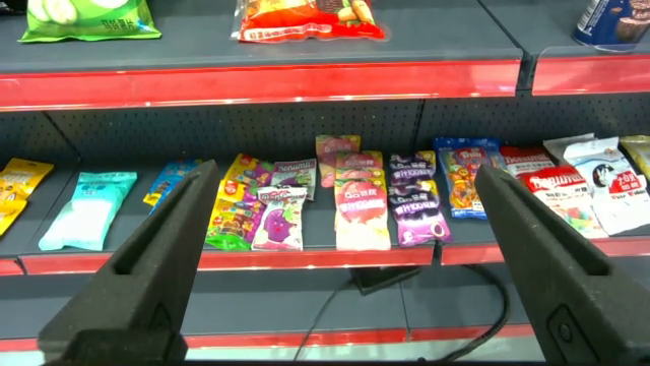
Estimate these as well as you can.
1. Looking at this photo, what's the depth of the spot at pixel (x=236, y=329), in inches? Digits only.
37.9
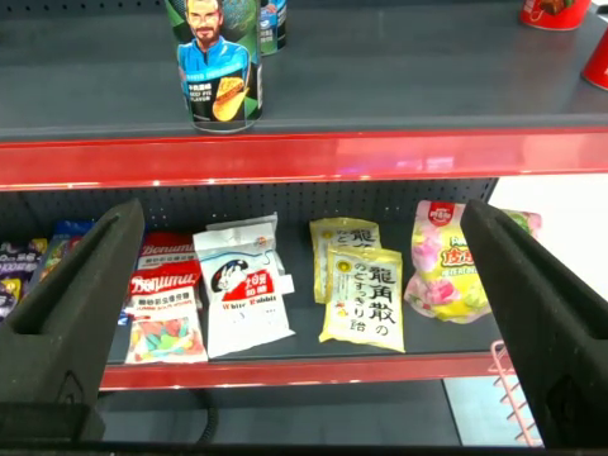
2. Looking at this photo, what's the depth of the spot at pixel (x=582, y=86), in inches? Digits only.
16.8
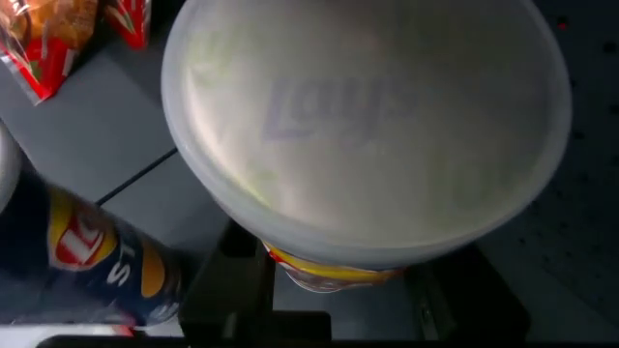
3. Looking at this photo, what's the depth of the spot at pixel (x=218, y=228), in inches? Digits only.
12.0
